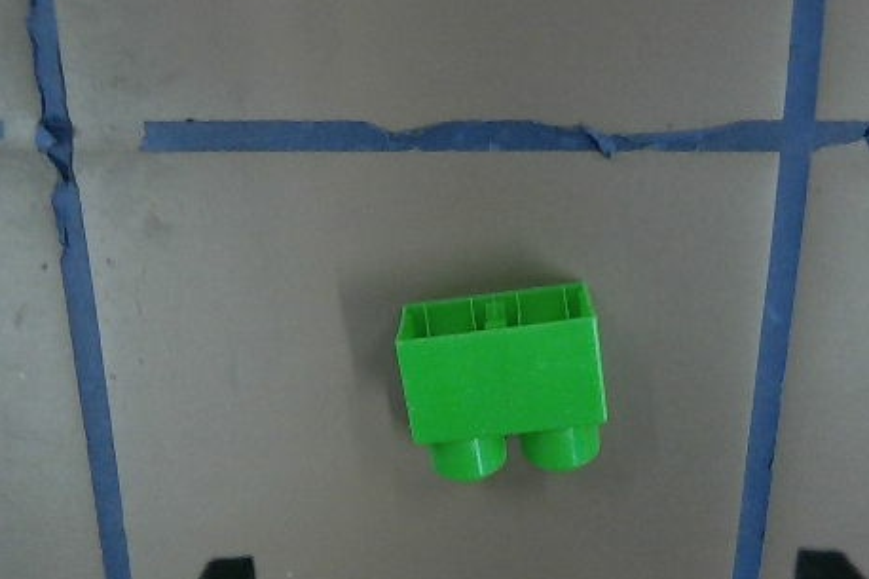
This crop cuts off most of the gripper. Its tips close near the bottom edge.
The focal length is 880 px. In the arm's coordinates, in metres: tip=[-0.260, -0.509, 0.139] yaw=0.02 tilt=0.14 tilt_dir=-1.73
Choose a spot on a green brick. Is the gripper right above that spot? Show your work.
Green brick: pixel (499, 390)
Spot straight below the gripper: (503, 352)
Gap right in the picture ≈ -0.001 m
Gap up in the picture ≈ -0.012 m
Picture right, in the arm's axes = (cos(yaw), sin(yaw)) = (cos(0.02), sin(0.02)) = (1.000, 0.020)
Picture up, in the arm's axes = (-sin(yaw), cos(yaw)) = (-0.020, 1.000)
Move = gap right × picture right + gap up × picture up = -0.001 × (1.000, 0.020) + (-0.012) × (-0.020, 1.000) = (-0.001, -0.012) m
Goal = tip + move = (-0.260, -0.509) + (-0.001, -0.012) = (-0.261, -0.521) m
Length of the move = √((-0.001)² + (-0.012)²) = 0.012 m
Lined up (within 0.02 m)? 0.012 < 0.02, so yes
